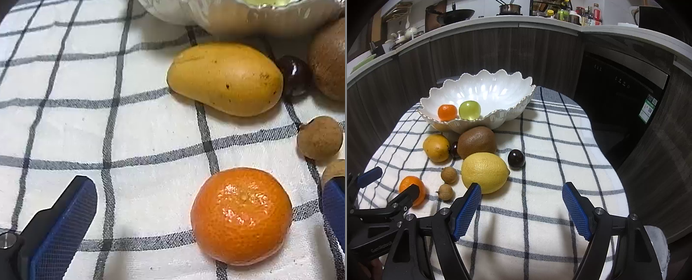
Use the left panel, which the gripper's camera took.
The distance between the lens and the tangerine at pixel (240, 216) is 11.6 centimeters.
